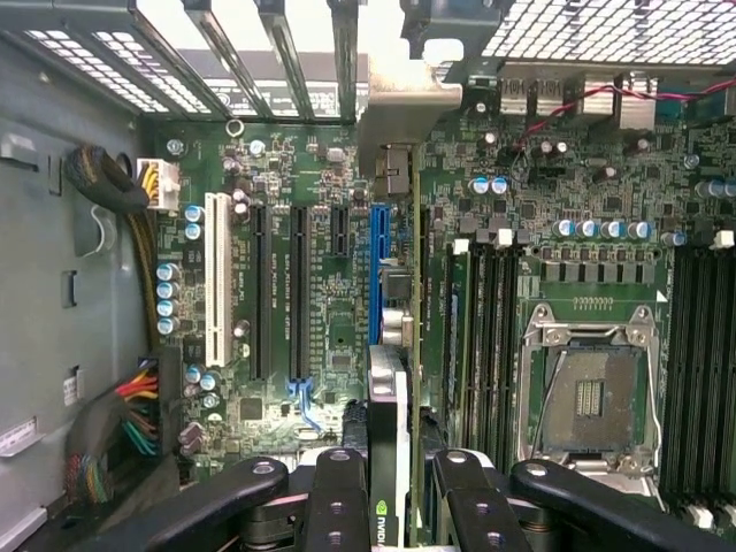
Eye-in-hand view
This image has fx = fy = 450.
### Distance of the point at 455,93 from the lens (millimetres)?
116 mm or so.

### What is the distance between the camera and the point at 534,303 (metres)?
Roughly 0.241 m.

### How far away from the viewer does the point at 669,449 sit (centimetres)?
About 24.5 cm from the camera.

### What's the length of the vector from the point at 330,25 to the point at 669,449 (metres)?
Straight line: 0.268 m.

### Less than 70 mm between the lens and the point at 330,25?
No.

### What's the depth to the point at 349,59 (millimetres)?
It's about 157 mm away.

